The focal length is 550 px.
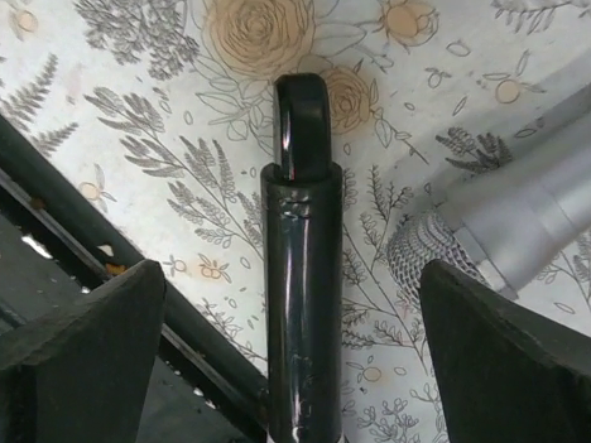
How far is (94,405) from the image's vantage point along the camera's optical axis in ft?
0.33

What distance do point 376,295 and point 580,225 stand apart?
0.09 metres

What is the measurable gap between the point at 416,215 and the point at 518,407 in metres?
0.15

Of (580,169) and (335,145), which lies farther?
(335,145)

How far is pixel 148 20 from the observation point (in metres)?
0.20

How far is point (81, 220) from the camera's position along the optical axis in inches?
9.89

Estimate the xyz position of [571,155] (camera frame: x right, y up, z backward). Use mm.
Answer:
(97, 23, -190)

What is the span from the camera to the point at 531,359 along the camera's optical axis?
0.262 ft

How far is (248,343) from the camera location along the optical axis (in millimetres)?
271

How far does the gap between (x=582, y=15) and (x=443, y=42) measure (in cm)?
4.9

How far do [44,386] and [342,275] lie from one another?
0.16 meters

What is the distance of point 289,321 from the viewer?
22.3 centimetres

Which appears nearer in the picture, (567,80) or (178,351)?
(567,80)

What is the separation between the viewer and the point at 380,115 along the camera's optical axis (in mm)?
214

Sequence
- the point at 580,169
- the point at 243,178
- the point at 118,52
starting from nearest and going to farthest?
the point at 580,169
the point at 118,52
the point at 243,178

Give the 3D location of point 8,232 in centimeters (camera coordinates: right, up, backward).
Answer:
(-13.3, -0.5, -25.1)

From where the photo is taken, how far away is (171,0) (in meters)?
0.20

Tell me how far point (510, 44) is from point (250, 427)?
229 millimetres

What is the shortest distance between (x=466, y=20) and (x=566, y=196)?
0.236ft

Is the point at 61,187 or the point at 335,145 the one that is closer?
the point at 335,145

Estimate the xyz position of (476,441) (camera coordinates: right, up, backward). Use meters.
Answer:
(0.034, -0.042, -0.105)

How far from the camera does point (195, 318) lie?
10.64 inches

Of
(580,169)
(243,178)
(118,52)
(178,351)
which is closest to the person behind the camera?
(580,169)
